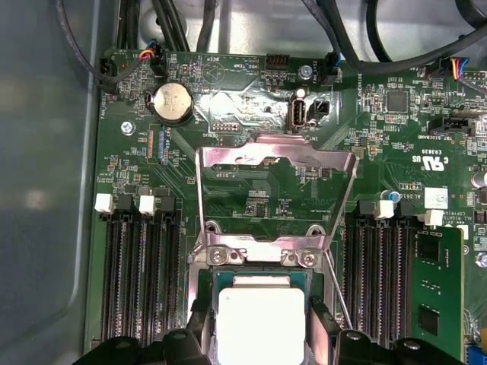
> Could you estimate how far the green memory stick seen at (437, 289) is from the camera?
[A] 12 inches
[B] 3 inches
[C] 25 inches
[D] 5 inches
[D]
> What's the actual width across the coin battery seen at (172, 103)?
1 inch
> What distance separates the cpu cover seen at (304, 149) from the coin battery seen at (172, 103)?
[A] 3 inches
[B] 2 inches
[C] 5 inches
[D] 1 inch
[A]
